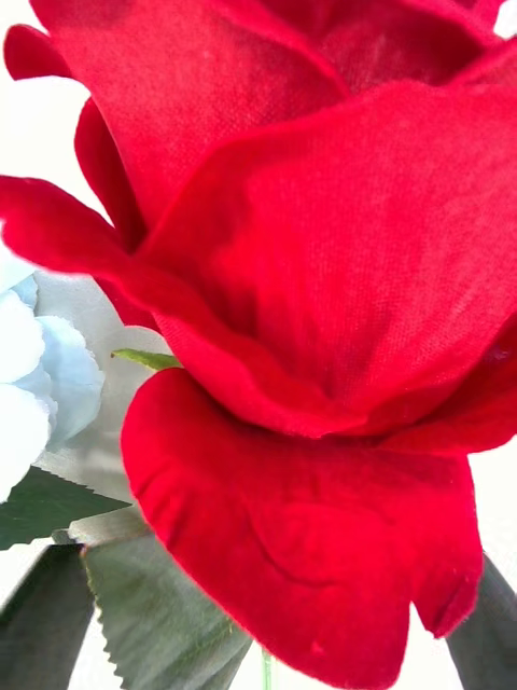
Operator: Tell me whether pixel [98, 477] is closer to the camera than pixel [67, 97].
Robot: No.
Operator: depth from camera for pixel [37, 425]
Answer in inches.
Robot: 3.5 inches or so.
Operator: Find the depth of pixel [53, 373]. Answer in inches.
Robot: That's 4.3 inches.
